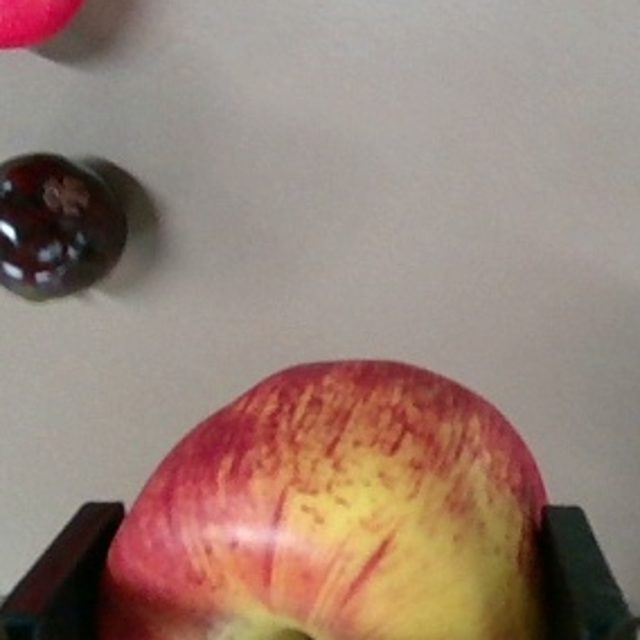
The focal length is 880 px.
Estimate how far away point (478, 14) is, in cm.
33.0
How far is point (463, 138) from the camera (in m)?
0.342
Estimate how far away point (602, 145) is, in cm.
33.1
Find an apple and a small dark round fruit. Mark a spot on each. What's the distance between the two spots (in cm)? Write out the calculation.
Apple: at (323, 550), depth ≈ 12.3 cm
Small dark round fruit: at (46, 228), depth ≈ 33.8 cm
Difference in the image plane ≈ 13.2 cm
Depth difference = 33.8 − 12.3 = 21.5 cm
Straight-line distance = √(difference in the image plane² + depth difference²) = √(13.2² + 21.5²) = 25.2 cm
